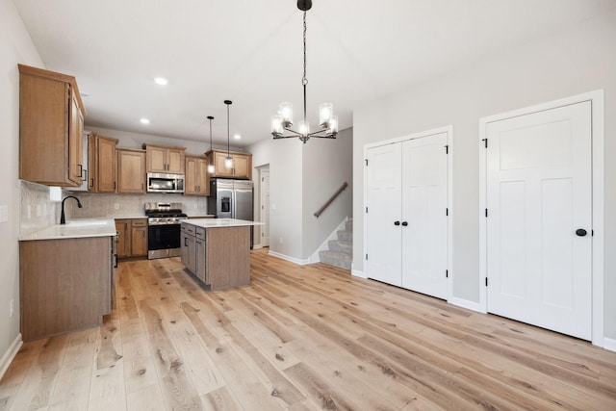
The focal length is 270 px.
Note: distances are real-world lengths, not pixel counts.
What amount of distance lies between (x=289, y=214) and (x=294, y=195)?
0.42 meters

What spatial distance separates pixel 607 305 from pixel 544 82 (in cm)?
204

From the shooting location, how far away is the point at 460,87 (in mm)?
3127

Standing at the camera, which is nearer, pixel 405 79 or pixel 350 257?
pixel 405 79

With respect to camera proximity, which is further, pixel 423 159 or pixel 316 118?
pixel 316 118

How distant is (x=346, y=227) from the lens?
5945mm

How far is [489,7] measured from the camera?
2.15 m

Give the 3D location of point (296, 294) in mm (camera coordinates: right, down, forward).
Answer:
(-147, 1176, 3562)

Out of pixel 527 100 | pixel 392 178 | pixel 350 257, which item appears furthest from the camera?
pixel 350 257

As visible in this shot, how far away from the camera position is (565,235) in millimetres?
2451

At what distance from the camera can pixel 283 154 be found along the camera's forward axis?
5.89 metres

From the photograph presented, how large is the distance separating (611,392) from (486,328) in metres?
0.90

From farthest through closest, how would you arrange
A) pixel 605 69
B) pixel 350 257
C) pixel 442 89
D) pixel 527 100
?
pixel 350 257
pixel 442 89
pixel 527 100
pixel 605 69

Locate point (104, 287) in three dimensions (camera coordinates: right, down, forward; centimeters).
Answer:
(-198, 79, 260)

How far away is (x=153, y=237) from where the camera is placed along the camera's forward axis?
560 centimetres

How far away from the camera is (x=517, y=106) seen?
8.88ft

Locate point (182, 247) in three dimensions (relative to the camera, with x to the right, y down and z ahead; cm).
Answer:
(-227, 77, 485)

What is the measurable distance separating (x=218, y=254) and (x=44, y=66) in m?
2.93

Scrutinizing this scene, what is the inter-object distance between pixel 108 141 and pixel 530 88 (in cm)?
672

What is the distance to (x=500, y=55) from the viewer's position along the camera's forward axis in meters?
2.80

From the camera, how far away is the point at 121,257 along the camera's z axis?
547cm

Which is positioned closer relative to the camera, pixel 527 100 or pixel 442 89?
pixel 527 100

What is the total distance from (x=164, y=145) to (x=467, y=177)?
5941 millimetres
